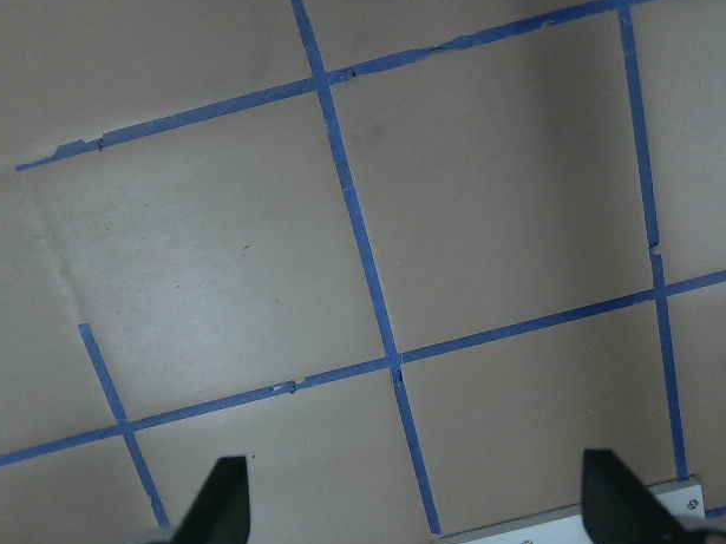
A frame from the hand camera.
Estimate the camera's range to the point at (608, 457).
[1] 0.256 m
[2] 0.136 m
[2] 0.136 m
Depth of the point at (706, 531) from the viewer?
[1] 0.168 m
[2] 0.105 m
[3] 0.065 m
[2] 0.105 m
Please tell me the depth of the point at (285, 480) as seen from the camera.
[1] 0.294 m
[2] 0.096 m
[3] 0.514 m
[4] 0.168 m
[3] 0.514 m
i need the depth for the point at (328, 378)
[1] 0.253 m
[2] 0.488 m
[2] 0.488 m
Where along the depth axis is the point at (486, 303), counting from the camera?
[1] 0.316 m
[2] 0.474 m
[2] 0.474 m
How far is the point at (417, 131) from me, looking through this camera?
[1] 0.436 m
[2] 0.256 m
[1] 0.436 m
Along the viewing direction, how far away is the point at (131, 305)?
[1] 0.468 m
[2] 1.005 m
[1] 0.468 m
